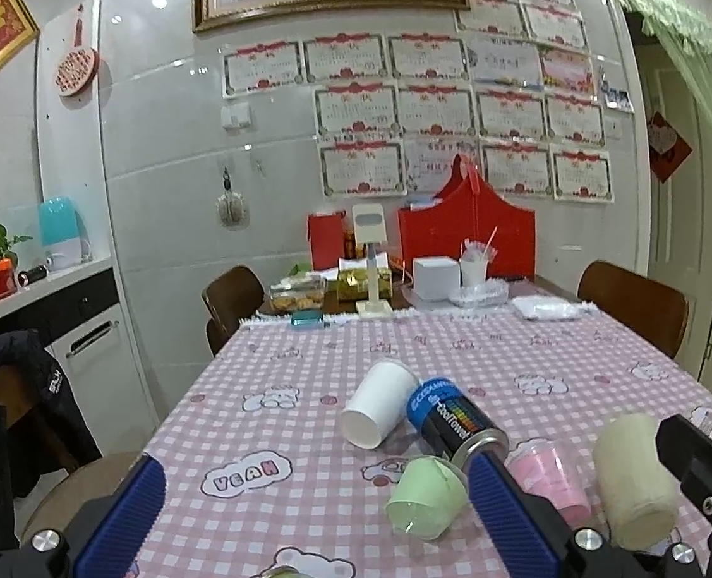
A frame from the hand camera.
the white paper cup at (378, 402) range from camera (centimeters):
39
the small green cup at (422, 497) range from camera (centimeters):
25
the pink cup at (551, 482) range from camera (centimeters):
24
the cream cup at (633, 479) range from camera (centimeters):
22
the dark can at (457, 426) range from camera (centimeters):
32
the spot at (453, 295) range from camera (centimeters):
88
